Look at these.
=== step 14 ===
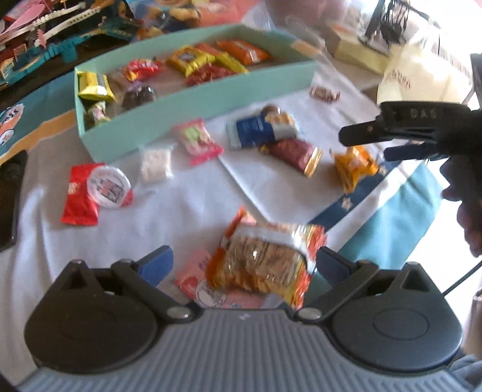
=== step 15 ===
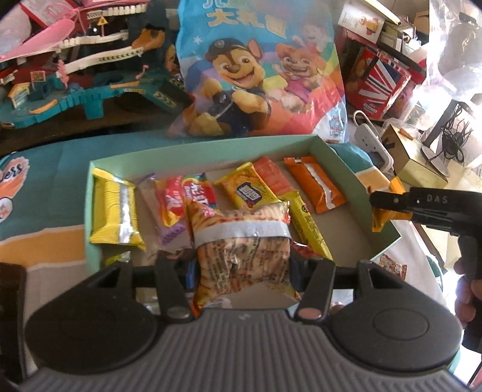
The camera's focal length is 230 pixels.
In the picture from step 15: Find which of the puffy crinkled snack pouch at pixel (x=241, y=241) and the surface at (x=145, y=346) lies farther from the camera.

Between the puffy crinkled snack pouch at pixel (x=241, y=241) and the surface at (x=145, y=346), the object deeper in the scene is the puffy crinkled snack pouch at pixel (x=241, y=241).

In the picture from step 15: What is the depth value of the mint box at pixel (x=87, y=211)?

As far as I can tell, the mint box at pixel (x=87, y=211) is 20.2 cm from the camera.

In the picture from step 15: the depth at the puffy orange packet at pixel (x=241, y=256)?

In camera coordinates, the puffy orange packet at pixel (x=241, y=256) has a depth of 12.0 cm.

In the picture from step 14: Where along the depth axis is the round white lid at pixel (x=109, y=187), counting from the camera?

Measured from the camera, the round white lid at pixel (x=109, y=187) is 20.2 cm away.

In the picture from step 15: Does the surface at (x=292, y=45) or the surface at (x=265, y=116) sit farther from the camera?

Checking the surface at (x=292, y=45) against the surface at (x=265, y=116), the farther from the camera turns out to be the surface at (x=292, y=45).

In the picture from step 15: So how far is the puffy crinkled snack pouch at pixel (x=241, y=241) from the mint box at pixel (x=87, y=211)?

Measured in 3D, the distance from the puffy crinkled snack pouch at pixel (x=241, y=241) to the mint box at pixel (x=87, y=211) is 18.7 cm.

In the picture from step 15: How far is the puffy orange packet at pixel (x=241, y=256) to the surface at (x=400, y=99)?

The 3D distance between the puffy orange packet at pixel (x=241, y=256) and the surface at (x=400, y=99) comes to 90.2 cm.

